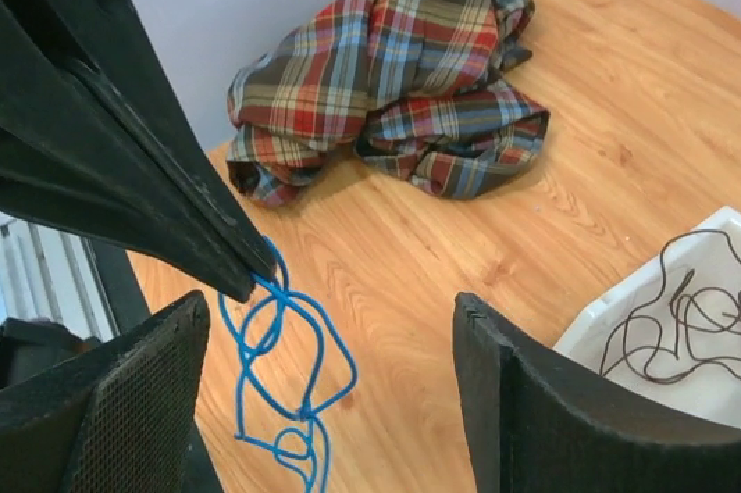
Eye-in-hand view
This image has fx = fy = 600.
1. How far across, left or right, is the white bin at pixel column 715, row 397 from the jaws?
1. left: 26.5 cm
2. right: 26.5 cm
2
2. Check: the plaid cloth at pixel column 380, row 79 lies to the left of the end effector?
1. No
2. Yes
1
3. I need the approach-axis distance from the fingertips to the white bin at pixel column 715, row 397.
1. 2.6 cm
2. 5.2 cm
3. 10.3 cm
3
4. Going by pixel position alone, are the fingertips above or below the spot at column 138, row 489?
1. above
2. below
1
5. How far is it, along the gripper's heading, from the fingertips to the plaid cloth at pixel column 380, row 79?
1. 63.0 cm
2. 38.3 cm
2
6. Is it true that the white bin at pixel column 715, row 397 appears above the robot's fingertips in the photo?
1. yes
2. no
2
